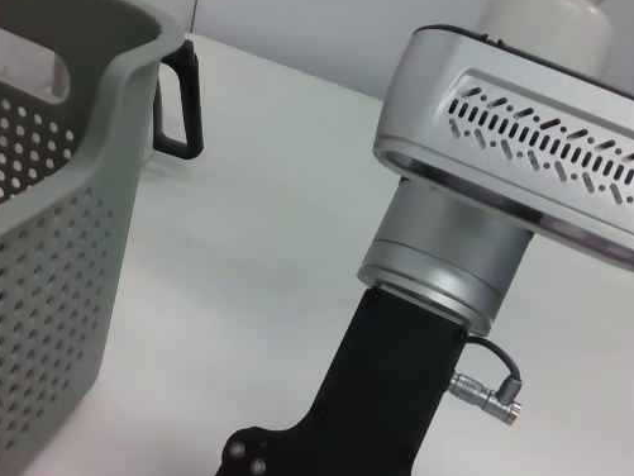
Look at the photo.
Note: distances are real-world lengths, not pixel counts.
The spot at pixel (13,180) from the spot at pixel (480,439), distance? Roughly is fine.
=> 0.29 m
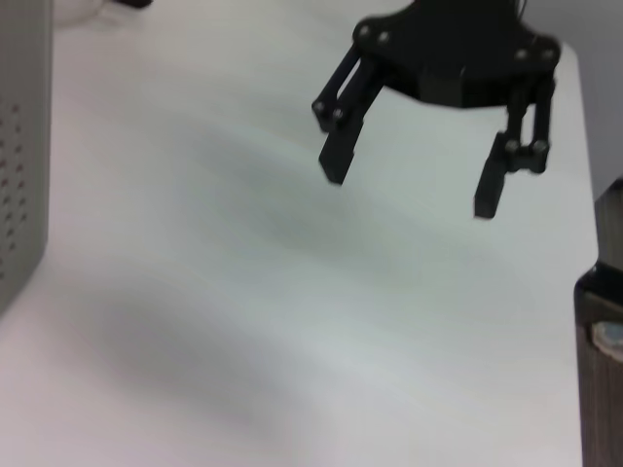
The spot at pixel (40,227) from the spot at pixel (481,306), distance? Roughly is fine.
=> 0.27 m
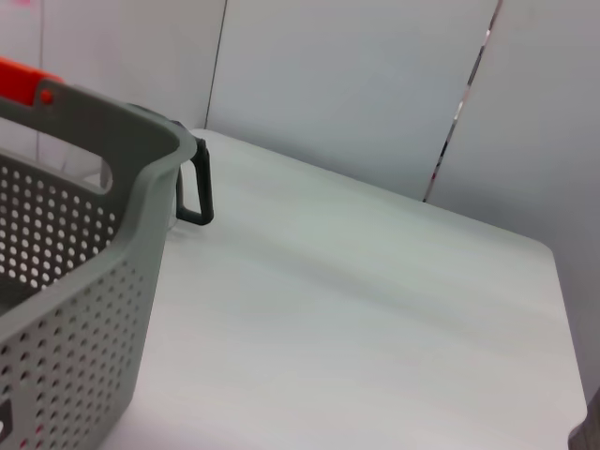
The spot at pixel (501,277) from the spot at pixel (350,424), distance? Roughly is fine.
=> 0.36 m
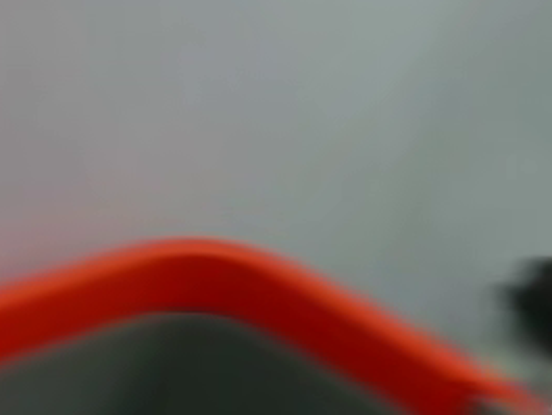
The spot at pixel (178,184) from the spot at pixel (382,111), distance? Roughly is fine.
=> 0.12 m
